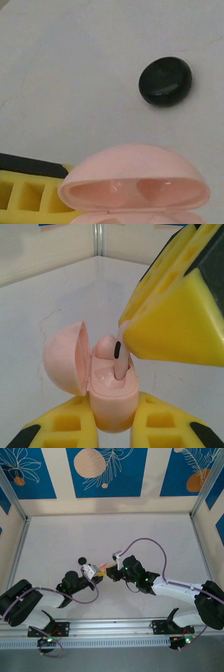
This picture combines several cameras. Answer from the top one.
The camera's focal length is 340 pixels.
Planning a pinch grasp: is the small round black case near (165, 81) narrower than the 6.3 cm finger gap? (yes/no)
Yes
